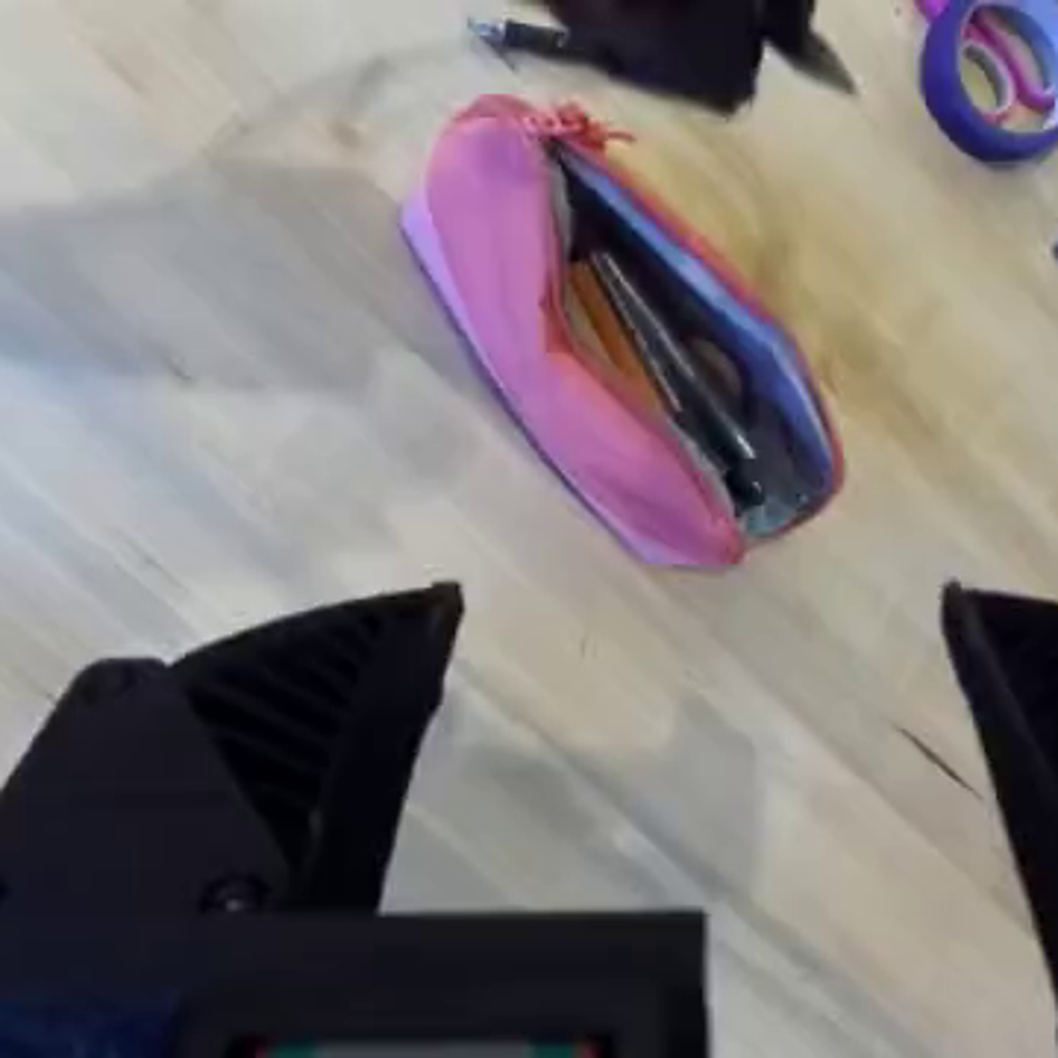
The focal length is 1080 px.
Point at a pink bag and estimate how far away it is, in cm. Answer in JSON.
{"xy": [524, 186], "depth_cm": 41.7}
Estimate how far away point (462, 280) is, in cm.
45.9
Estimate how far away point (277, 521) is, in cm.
45.1
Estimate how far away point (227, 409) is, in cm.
45.0
